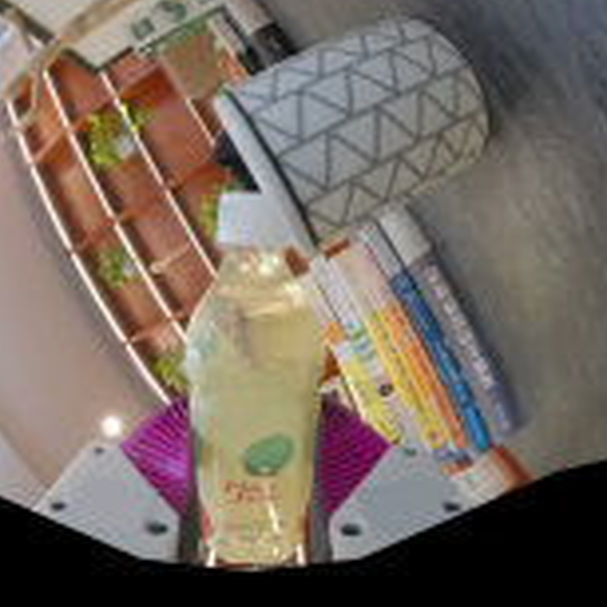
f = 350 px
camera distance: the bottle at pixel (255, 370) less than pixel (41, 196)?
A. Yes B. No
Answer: A
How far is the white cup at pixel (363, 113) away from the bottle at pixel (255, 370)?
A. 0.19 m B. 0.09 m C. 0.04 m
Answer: B
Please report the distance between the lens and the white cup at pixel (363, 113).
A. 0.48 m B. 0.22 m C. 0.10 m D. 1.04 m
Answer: C
